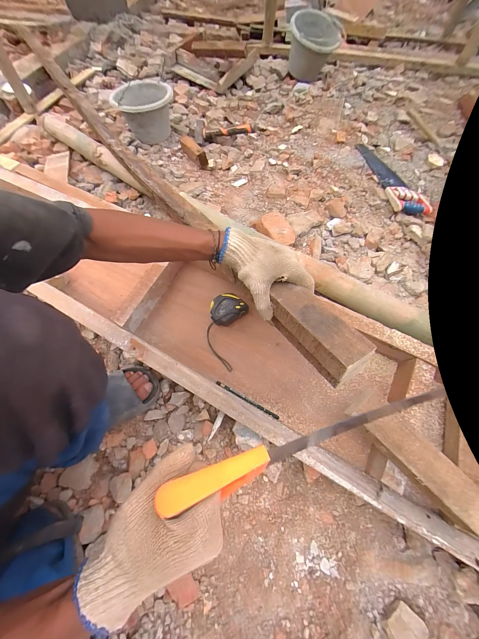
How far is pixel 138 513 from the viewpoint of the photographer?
7.73 inches

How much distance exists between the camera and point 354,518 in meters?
0.452

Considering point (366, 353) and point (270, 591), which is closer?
point (366, 353)

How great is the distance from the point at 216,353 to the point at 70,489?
0.393 metres

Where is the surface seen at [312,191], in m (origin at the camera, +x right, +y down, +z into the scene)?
(0.266, -0.467, 0.882)

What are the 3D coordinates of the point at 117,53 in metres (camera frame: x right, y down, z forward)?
(-0.763, -1.663, 1.510)

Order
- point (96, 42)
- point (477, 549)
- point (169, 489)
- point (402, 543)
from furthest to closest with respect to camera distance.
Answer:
1. point (96, 42)
2. point (402, 543)
3. point (477, 549)
4. point (169, 489)

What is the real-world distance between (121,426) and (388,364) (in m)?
0.594

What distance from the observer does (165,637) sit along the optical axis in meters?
0.385

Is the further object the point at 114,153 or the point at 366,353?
the point at 114,153

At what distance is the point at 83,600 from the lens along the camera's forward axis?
0.608 ft

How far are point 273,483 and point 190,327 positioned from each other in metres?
0.369

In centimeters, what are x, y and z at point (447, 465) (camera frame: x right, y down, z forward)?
(31.2, 22.0, 36.3)

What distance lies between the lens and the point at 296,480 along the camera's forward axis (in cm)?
48.2

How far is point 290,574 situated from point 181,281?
0.618 metres

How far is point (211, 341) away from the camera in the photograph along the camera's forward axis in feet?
1.824

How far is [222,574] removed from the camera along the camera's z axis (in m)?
0.414

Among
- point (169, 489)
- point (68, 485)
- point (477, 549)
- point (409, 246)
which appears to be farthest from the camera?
point (409, 246)

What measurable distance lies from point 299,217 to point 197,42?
1.180 metres

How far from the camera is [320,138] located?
1092mm

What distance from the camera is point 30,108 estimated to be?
1.167 metres

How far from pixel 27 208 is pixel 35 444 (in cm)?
22.3
